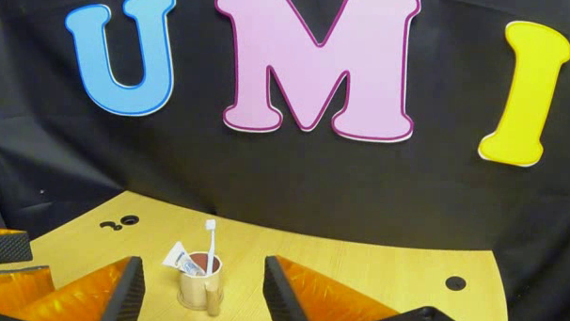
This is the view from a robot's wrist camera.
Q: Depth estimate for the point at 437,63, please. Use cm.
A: 45.6 cm
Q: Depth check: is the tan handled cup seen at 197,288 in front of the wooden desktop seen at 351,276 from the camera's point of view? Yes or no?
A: yes
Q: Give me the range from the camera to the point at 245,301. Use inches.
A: 20.6 in
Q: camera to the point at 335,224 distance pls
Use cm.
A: 68.8 cm
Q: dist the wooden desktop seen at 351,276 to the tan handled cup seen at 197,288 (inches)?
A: 12.8 in
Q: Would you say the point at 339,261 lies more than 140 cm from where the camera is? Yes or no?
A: no
